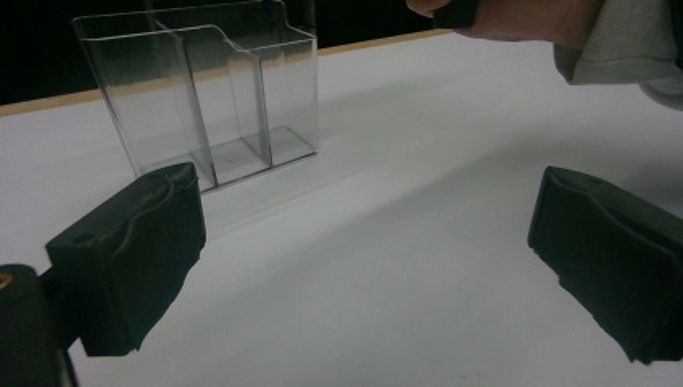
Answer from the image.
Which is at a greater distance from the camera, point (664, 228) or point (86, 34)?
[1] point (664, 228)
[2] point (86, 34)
2
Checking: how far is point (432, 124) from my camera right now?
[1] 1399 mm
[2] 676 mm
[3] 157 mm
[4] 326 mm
4
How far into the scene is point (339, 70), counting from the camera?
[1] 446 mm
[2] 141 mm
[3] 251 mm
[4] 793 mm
1
